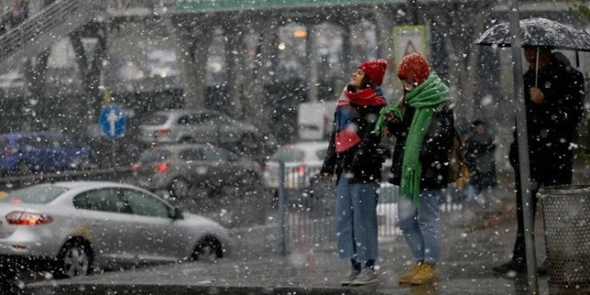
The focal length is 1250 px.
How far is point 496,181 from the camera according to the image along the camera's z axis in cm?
2322

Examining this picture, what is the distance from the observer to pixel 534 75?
9945 millimetres

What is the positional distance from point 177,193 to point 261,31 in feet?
71.8

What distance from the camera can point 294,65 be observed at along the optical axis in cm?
5278

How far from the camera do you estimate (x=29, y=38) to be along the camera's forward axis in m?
26.8

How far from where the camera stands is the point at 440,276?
1027cm

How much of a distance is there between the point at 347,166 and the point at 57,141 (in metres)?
25.8

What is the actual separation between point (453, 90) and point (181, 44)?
10.7 m

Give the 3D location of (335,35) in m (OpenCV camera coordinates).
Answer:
(1.72, -4.71, 52.66)

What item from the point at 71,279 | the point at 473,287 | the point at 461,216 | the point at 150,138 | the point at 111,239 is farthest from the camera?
the point at 150,138

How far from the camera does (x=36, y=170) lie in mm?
31875

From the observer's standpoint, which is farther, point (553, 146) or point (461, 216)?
point (461, 216)

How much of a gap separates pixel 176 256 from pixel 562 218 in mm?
7975

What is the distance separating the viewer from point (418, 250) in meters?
9.61

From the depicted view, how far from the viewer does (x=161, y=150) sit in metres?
28.5

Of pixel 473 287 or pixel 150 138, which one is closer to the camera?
pixel 473 287

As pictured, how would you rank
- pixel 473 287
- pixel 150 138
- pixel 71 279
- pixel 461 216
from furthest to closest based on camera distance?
pixel 150 138 > pixel 461 216 > pixel 71 279 > pixel 473 287

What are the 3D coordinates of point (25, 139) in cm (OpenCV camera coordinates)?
(-705, -22, 3269)

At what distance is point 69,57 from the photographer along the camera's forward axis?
1844 inches

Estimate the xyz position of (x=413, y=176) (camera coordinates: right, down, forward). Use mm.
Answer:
(886, 219, 9305)

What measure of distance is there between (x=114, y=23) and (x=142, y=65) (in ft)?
47.6

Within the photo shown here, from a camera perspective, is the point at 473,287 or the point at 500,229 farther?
the point at 500,229

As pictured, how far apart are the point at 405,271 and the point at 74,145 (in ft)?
79.4
